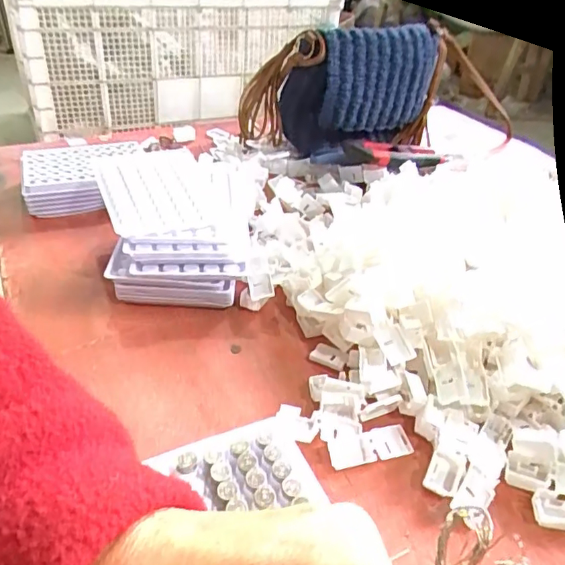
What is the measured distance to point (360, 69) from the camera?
577 millimetres

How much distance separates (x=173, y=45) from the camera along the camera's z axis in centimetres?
158.4

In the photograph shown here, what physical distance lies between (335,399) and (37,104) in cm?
147.9

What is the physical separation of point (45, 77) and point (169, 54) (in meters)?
0.384

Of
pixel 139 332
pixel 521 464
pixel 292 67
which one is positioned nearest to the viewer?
pixel 521 464

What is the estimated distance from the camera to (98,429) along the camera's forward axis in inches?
6.77

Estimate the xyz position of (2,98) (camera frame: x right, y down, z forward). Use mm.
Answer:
(-1103, -723, 2067)

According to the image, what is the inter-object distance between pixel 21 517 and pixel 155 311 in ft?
0.953

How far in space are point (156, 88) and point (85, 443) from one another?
5.192 ft

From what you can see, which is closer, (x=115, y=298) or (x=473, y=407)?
(x=473, y=407)

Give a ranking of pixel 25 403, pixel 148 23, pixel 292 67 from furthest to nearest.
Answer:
pixel 148 23 → pixel 292 67 → pixel 25 403

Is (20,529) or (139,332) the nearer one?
(20,529)

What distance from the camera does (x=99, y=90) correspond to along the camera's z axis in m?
1.520

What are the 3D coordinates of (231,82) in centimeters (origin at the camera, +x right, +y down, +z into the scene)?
(-15.3, -60.4, 158.8)

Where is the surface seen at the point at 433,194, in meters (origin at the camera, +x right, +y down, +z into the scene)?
(0.144, -0.084, 0.500)

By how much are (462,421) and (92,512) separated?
269 millimetres

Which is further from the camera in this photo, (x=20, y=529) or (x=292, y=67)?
(x=292, y=67)

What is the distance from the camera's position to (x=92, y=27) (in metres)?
1.299

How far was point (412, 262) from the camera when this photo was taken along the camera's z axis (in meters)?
0.499

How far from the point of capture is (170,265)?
0.415 metres

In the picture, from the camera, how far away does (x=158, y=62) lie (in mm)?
1613

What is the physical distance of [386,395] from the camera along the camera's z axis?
34.8cm

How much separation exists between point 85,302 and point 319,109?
0.355 meters
